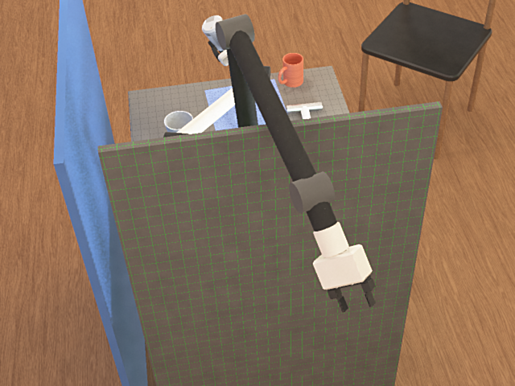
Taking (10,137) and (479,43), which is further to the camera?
(10,137)

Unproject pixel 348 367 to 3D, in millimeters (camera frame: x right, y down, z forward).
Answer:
(267, 509, 2284)

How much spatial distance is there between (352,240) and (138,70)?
7.877 feet

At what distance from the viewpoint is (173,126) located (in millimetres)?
2383

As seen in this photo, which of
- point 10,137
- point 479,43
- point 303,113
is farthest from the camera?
point 10,137

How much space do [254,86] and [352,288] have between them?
0.684 meters

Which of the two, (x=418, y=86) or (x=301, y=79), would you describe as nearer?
(x=301, y=79)

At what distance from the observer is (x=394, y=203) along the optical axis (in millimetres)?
1800

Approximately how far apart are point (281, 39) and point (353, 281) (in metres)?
2.857

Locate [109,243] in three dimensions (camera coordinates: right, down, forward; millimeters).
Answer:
(-409, 139, 2169)

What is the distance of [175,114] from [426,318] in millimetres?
1227

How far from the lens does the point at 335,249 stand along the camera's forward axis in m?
1.451

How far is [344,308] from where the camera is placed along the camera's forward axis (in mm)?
1505

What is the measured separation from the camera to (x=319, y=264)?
1.477 meters

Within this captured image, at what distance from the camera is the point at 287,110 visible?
2446 mm

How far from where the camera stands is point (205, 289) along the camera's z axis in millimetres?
1918

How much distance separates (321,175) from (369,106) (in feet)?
7.703

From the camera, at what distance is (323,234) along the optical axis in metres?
1.449

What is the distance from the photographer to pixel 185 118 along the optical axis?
2371mm

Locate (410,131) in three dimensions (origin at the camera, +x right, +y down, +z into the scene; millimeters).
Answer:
(322, -129, 1646)

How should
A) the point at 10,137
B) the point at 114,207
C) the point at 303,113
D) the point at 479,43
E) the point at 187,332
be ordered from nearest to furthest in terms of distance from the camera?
1. the point at 114,207
2. the point at 187,332
3. the point at 303,113
4. the point at 479,43
5. the point at 10,137

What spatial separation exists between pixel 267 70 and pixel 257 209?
2.003 ft
